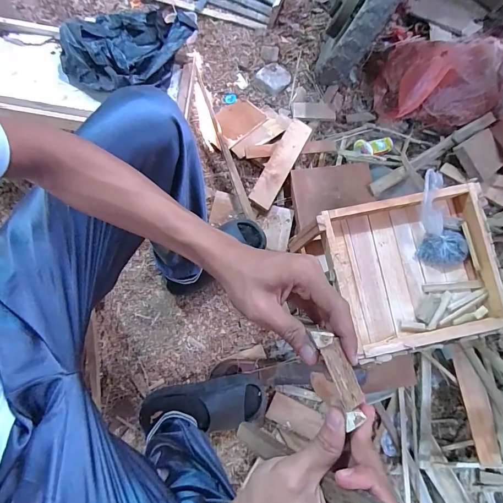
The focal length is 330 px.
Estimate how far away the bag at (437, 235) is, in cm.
52.4
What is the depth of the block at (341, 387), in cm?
23.9
